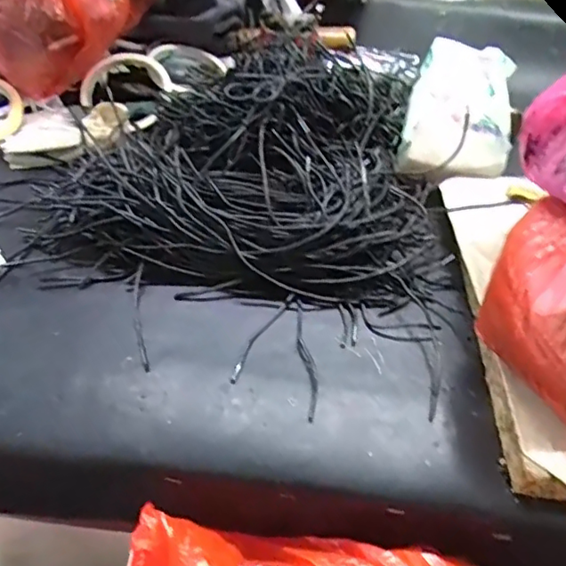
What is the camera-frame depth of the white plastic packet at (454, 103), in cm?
54.6
